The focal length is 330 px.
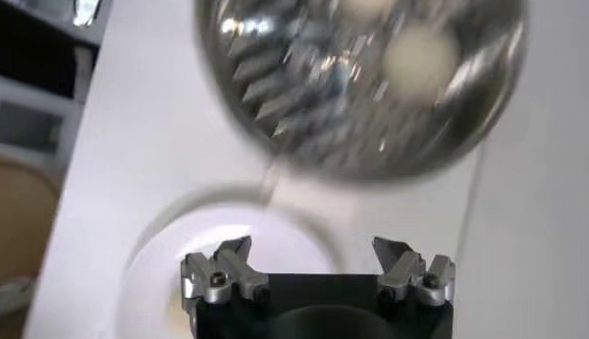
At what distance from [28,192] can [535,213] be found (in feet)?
4.459

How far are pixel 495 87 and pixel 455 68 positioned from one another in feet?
0.156

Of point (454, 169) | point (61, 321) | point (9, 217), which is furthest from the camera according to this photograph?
point (9, 217)

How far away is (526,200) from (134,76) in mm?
646

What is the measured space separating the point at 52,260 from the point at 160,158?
0.195 meters

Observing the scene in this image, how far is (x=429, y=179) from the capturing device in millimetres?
527

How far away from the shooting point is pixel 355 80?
1.134 feet

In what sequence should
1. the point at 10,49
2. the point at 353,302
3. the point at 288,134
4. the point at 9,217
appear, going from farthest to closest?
the point at 9,217 → the point at 10,49 → the point at 288,134 → the point at 353,302

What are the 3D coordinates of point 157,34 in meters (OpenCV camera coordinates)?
(-0.193, -0.189, 0.458)

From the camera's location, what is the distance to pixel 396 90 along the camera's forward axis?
346 millimetres

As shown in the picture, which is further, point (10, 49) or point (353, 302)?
point (10, 49)

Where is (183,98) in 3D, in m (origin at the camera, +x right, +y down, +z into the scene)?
(-0.158, -0.100, 0.463)

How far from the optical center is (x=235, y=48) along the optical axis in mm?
318

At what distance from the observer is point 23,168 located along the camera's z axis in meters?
1.040

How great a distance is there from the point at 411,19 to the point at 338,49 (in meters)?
0.085

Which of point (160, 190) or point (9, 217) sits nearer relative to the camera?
point (160, 190)

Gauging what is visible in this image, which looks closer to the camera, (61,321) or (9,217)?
(61,321)

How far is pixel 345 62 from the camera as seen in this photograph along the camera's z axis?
344 millimetres

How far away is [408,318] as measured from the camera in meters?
0.136

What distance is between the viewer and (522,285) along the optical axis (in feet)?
1.763

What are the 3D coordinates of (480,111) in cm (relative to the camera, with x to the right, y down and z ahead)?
(17.6, -5.5, 30.3)

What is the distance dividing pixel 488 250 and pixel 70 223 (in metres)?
0.633

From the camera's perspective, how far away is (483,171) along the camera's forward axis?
534 millimetres
